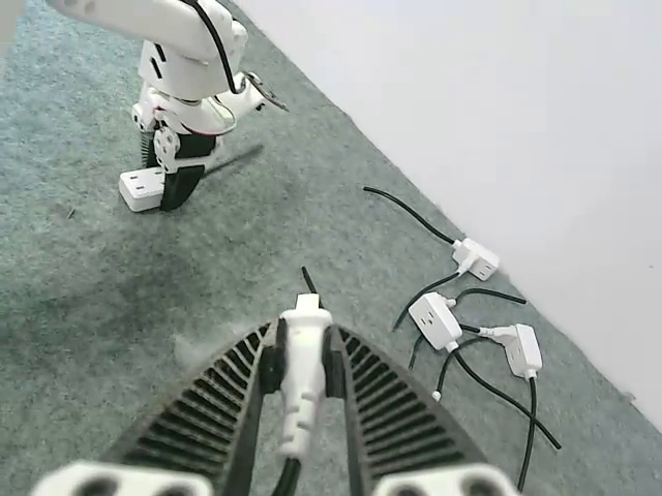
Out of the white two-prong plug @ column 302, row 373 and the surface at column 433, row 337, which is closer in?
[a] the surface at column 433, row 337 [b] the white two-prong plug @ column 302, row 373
b
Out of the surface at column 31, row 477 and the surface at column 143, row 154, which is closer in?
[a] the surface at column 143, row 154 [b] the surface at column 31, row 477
b
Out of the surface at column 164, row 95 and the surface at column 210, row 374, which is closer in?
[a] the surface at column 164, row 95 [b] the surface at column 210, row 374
b
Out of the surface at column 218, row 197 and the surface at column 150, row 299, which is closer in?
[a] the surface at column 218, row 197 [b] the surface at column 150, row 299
b
